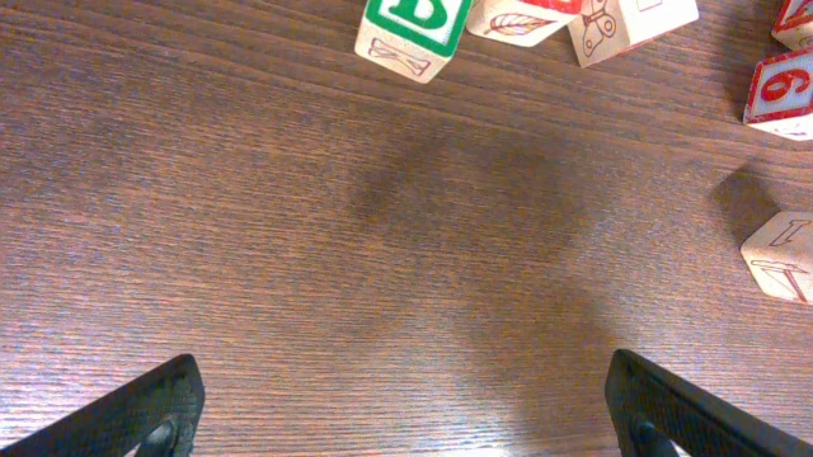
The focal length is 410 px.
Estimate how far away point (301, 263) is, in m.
0.153
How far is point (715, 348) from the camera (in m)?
0.197
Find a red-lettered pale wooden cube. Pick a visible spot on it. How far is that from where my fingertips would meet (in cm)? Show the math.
Where the fingertips would meet: pixel (404, 375), depth ≈ 9.5 cm
Red-lettered pale wooden cube: pixel (780, 97), depth ≈ 17.3 cm
Ahead = object depth - fingertip depth = 17.3 - 9.5 = 7.8 cm
Right of the fingertips ≈ 15.9 cm
Down from the fingertips ≈ -9.0 cm
Total distance = √(ahead² + right² + down²) = √(7.8² + 15.9² + (-9.0)²) = 19.9 cm
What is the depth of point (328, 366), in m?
0.158
